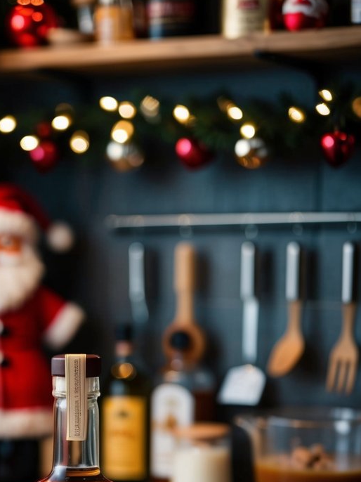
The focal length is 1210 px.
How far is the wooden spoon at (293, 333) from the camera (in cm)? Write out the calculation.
Opposite edges: (298, 243), (276, 377)
Actual span across the line of sight ≈ 26.4 cm
Span in pixels = √((298 - 276)² + (377 - 243)²) = 136 px
Depth = focal length · actual span / span in pixels = 1210 · 26.4 / 136 = 234.9 cm
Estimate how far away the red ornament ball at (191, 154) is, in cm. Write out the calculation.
Opposite edges: (175, 143), (207, 163)
Actual span across the line of sight ≈ 7.3 cm
Span in pixels = √((207 - 175)² + (163 - 143)²) = 38 px
Depth = focal length · actual span / span in pixels = 1210 · 7.3 / 38 = 232.4 cm
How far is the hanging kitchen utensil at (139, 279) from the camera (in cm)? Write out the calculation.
Opposite edges: (134, 242), (140, 326)
Actual span across the line of sight ≈ 17.8 cm
Span in pixels = √((140 - 134)² + (326 - 242)²) = 84 px
Depth = focal length · actual span / span in pixels = 1210 · 17.8 / 84 = 256.4 cm
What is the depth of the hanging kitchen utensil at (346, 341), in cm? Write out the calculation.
Opposite edges: (354, 244), (336, 393)
Actual span across the line of sight ≈ 28.4 cm
Span in pixels = √((354 - 336)² + (393 - 244)²) = 150 px
Depth = focal length · actual span / span in pixels = 1210 · 28.4 / 150 = 229.1 cm
